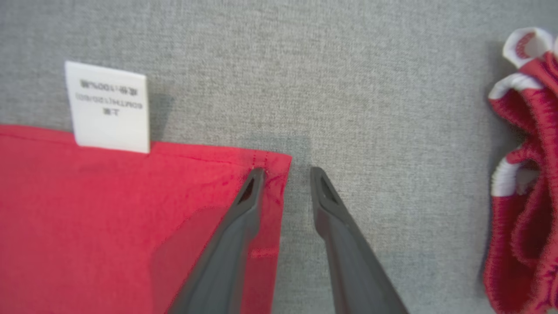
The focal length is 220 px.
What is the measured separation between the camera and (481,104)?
0.387ft

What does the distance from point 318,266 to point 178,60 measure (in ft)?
0.384

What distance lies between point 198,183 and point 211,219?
0.061 ft

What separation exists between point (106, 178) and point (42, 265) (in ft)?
0.155

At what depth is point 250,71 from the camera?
0.327ft

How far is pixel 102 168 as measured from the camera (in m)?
0.092

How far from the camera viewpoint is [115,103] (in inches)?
3.00

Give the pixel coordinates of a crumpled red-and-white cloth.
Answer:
(522, 174)

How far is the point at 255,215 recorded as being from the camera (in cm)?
8.0

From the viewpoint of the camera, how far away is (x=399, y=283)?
0.368 feet

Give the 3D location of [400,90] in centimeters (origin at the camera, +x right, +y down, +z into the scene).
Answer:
(6.4, -3.4, 11.0)

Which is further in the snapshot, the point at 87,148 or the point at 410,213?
the point at 410,213

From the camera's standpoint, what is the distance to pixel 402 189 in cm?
11.1

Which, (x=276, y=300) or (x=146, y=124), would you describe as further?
(x=276, y=300)

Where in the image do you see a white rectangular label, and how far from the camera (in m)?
[108, 107], 0.076 m

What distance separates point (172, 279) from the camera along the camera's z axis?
101mm

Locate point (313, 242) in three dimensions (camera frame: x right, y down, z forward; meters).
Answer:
(0.017, 0.043, 0.105)

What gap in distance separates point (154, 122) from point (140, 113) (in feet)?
0.046
